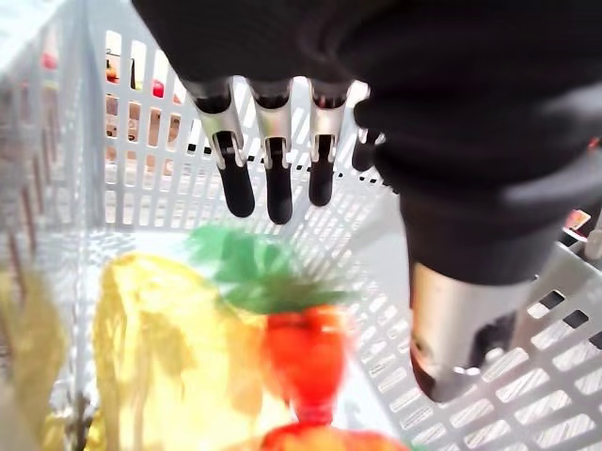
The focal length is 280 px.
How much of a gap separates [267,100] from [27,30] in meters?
0.078

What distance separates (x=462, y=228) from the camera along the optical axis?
6.2 centimetres

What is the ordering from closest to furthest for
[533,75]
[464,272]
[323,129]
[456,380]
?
[533,75] → [464,272] → [456,380] → [323,129]

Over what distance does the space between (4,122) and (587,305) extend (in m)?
0.249

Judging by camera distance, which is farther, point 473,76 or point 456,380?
point 456,380

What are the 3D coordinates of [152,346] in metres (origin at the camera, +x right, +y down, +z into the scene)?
(-0.078, 0.056, 0.143)

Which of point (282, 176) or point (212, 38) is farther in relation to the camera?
point (282, 176)

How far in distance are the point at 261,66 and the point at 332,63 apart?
0.020 m

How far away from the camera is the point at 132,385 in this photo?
0.438ft

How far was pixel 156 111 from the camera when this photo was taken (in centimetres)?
23.0

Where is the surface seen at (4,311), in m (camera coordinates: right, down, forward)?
(-0.090, 0.023, 0.083)

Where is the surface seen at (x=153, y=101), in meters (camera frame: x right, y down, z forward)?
(-0.121, -0.103, 0.223)

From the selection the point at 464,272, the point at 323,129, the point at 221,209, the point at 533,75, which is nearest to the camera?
the point at 533,75

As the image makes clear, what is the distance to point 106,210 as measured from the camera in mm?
267

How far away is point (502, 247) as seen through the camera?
0.205ft

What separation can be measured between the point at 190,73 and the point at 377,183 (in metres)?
0.232

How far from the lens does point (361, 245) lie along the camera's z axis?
0.298m

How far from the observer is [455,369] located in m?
0.087

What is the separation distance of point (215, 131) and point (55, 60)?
0.230 feet

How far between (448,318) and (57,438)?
166 mm

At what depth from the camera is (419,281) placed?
79 millimetres

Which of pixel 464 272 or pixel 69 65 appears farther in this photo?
pixel 69 65

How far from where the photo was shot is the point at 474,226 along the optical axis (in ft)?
0.198
